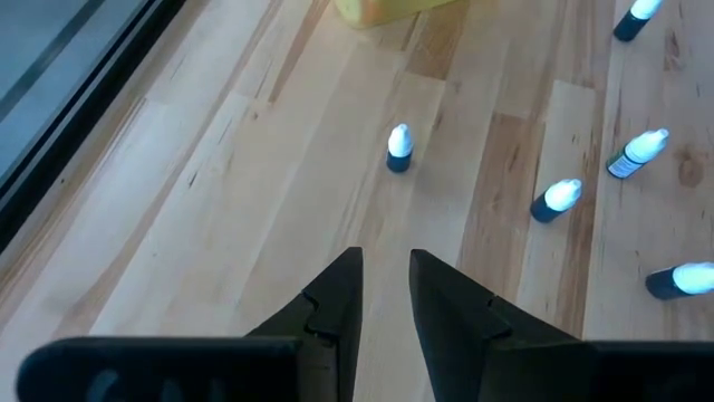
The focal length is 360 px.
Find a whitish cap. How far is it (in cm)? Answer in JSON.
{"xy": [399, 139], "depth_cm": 25.0}
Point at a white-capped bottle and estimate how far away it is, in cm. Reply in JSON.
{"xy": [640, 151], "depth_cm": 25.0}
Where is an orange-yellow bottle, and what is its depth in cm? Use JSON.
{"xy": [370, 16], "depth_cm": 33.3}
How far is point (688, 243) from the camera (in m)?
0.26
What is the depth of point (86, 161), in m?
0.30
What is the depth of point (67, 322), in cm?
24.7
